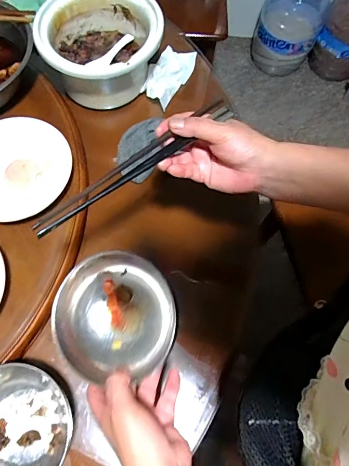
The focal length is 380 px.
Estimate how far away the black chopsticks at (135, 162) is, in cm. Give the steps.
Endpoints: (35, 233), (229, 104)
True size ≈ 24.1 cm
Size in pixels = √((229 − 35)² + (233 − 104)²) = 233 px
Depth = focal length × true size ÷ size in pixels = 380 × 24.1 ÷ 233 = 39.3 cm
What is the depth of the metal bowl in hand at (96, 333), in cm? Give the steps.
Endpoints: (101, 252), (101, 384)
True size ≈ 13.6 cm
Size in pixels = 384 − 252 = 132 px
Depth = focal length × true size ÷ size in pixels = 380 × 13.6 ÷ 132 = 39.2 cm
